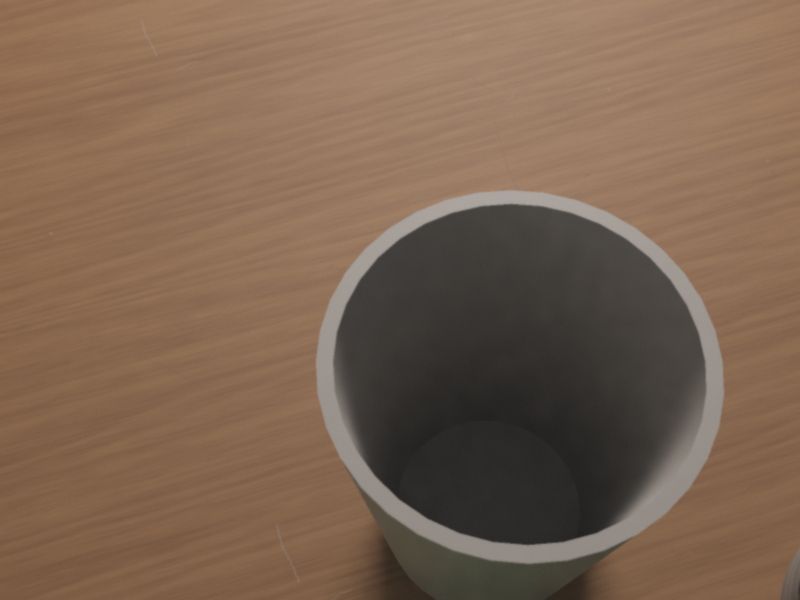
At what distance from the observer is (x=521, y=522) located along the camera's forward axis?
27.5cm

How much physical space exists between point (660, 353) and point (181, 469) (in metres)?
0.13

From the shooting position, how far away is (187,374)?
298 millimetres

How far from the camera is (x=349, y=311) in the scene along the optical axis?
211 millimetres

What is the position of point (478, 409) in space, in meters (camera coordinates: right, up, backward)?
(0.019, -0.027, -0.283)

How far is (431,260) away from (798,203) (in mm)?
143

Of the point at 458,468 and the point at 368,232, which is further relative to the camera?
the point at 368,232

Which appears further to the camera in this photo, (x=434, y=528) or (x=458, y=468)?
(x=458, y=468)

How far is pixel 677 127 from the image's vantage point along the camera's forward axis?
334mm

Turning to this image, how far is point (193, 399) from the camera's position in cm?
29.5

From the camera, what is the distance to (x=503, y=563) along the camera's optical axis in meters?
0.19

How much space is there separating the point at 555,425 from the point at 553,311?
0.04 metres

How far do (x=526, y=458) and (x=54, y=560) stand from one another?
11.7 cm

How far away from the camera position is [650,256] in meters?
0.21

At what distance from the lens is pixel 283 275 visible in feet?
1.02

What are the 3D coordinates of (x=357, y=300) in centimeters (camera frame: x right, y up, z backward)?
(-0.8, 0.0, -21.3)

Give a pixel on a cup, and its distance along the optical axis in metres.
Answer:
(516, 390), 0.273 metres

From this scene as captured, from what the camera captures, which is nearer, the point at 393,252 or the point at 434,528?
the point at 434,528
